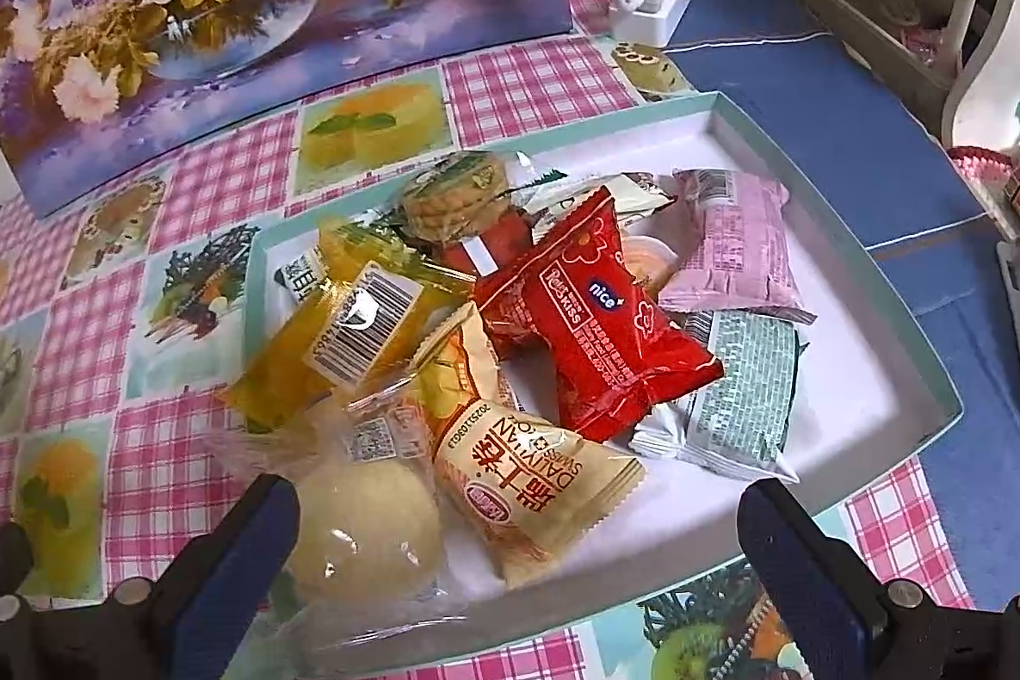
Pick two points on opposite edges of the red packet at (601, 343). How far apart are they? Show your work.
Real size ~ 7.6 cm
Opposite edges: (538, 245), (646, 412)
Size in pixels = sqrt((646 - 538)**2 + (412 - 245)**2) = 199 px
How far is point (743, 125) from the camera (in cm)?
27.2
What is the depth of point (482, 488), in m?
0.175
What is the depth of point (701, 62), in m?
0.351
